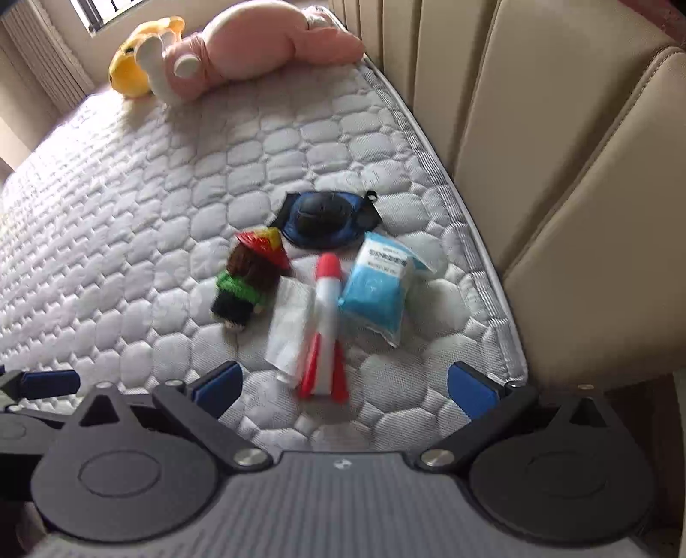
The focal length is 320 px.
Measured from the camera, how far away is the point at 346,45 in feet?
1.883

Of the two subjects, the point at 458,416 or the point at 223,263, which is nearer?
the point at 458,416

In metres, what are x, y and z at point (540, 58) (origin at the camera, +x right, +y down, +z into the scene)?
(0.172, -0.203, 0.183)

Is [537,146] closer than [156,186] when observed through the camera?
Yes

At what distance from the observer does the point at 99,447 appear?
0.047 metres

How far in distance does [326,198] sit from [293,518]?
399 mm

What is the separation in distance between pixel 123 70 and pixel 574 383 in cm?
119.4

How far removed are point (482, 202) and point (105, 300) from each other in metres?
0.617

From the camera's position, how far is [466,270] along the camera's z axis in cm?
38.1

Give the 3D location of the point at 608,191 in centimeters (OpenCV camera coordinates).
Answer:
(20.3, -7.6, 17.3)

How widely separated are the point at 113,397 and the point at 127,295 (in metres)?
0.475

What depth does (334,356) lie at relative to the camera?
34.2cm

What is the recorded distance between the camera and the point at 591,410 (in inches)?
2.55

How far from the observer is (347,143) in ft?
1.609

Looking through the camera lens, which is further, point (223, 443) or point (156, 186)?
point (156, 186)

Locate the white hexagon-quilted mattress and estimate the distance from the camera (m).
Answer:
[142, 241], 0.479 m

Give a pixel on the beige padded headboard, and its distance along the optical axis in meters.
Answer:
(558, 172), 0.225 meters

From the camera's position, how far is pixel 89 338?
0.420 m

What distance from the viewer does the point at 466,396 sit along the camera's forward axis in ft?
0.373
